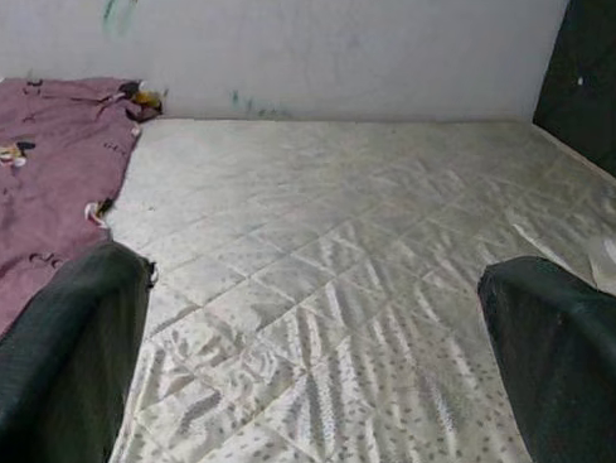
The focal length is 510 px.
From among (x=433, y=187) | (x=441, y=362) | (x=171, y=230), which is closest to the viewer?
(x=441, y=362)

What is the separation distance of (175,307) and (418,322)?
0.342 meters

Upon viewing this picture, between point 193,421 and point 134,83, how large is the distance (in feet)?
3.199

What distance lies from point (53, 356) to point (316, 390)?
0.570m

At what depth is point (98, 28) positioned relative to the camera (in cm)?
122.4

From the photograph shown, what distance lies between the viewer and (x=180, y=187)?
101.3cm

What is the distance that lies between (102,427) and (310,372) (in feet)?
1.865

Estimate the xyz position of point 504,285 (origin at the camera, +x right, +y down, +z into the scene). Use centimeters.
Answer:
(3.6, 1.0, 9.6)

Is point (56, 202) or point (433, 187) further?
point (433, 187)

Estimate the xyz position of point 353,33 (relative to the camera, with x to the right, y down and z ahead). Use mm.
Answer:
(112, -496, 1313)

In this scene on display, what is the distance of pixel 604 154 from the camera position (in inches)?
47.62

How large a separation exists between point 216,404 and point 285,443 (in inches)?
3.64

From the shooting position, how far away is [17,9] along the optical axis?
46.38 inches

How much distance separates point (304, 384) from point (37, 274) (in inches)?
16.36

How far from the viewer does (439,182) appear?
1.117 meters

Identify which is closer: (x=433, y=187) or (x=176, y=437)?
(x=176, y=437)

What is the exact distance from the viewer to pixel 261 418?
56.2 centimetres

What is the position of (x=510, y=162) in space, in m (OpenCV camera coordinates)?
(0.470, -0.160, 1.232)

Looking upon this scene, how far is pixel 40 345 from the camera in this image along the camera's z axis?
63 millimetres

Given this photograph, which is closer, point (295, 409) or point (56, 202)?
point (295, 409)

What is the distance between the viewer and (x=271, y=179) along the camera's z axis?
107.1 cm

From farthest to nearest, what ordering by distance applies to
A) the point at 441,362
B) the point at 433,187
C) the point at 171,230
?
the point at 433,187 > the point at 171,230 > the point at 441,362

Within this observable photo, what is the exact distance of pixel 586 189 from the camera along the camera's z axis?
1131mm
